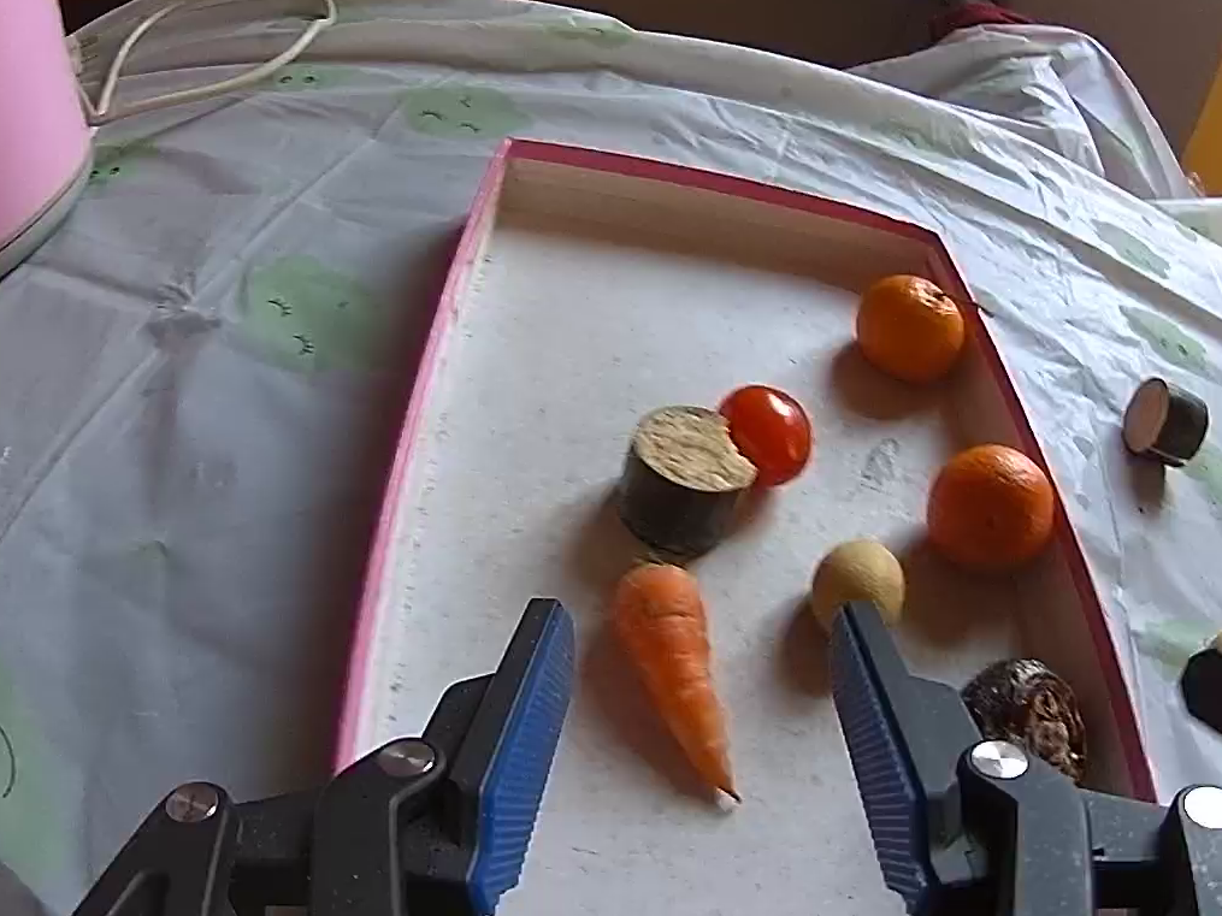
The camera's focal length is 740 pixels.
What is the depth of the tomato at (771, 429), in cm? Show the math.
Physical size ≈ 3.0 cm
Opposite edges: (748, 384), (796, 478)
Size in pixels = √((796 − 748)² + (478 − 384)²) = 106 px
Depth = focal length × physical size ÷ size in pixels = 740 × 3.0 ÷ 106 = 20.9 cm
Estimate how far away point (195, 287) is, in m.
0.22
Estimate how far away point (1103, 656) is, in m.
0.18
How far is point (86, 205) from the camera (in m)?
0.24
